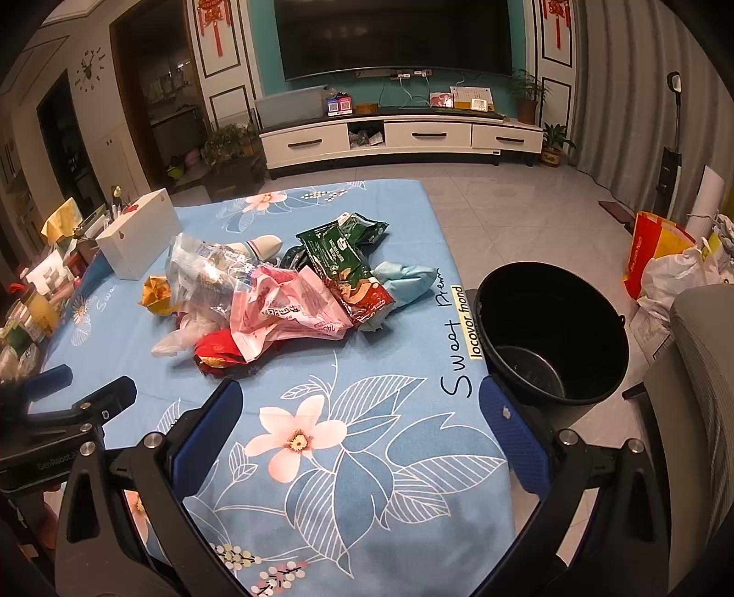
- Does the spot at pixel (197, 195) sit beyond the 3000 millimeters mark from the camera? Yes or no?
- no
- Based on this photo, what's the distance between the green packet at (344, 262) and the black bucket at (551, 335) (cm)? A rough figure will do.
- It comes to 36 centimeters.
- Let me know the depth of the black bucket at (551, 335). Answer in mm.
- The camera is 397 millimeters from the black bucket at (551, 335).
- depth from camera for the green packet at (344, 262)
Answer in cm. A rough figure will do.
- About 31 centimeters from the camera.
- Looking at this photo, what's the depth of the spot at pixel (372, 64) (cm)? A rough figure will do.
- The spot at pixel (372, 64) sits about 147 centimeters away.
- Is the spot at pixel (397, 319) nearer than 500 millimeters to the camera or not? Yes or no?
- yes
